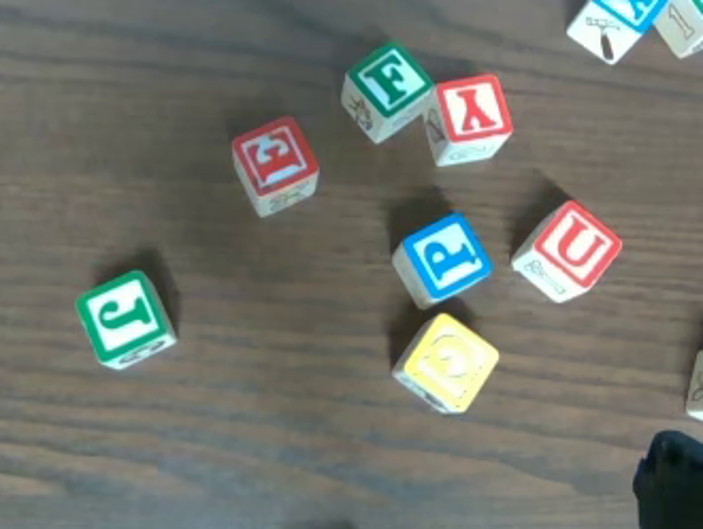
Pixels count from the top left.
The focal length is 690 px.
The depth of the green-edged cube seen at (120,310) is 28.4 centimeters.
Edge to edge, the yellow cube seen at (444,367) spans 3.3 centimeters.
